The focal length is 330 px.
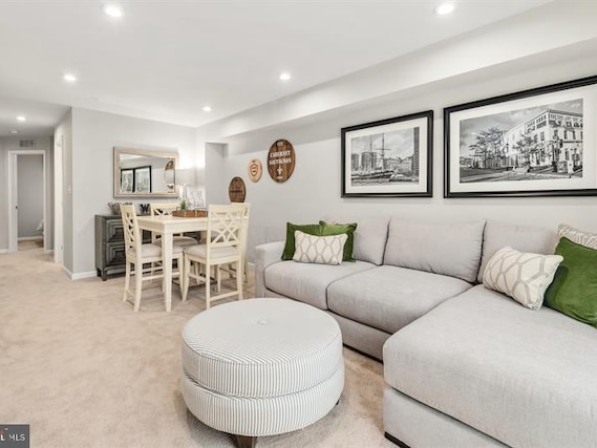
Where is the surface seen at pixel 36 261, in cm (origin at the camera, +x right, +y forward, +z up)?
(-451, 565, -65)

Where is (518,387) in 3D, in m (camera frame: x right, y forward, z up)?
(0.76, 1.17, -0.57)

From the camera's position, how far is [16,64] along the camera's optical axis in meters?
3.05

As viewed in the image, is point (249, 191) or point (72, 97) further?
point (249, 191)

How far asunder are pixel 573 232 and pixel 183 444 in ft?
7.98

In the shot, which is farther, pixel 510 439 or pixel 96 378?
pixel 96 378

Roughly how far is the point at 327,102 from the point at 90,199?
3478 millimetres

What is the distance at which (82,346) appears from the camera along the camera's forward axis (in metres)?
2.43

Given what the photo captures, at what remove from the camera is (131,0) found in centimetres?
210

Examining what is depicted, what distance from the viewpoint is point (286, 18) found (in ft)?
7.63

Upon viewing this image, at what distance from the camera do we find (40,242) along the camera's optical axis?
7.64 m

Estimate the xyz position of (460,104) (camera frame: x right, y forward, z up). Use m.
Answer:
(1.34, 2.80, 1.00)

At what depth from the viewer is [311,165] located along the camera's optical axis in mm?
4089

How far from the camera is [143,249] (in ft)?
11.2

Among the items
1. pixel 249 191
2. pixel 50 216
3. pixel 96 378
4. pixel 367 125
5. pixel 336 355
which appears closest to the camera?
pixel 336 355

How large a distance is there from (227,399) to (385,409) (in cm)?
72

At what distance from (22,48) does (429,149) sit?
11.7ft

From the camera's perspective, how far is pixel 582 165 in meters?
2.25

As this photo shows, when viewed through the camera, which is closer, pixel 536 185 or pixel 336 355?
pixel 336 355

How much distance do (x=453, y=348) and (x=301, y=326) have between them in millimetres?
700

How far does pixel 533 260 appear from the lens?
190 centimetres

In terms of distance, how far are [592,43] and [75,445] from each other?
11.6 feet

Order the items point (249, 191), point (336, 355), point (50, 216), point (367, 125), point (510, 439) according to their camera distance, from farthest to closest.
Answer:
point (50, 216) → point (249, 191) → point (367, 125) → point (336, 355) → point (510, 439)
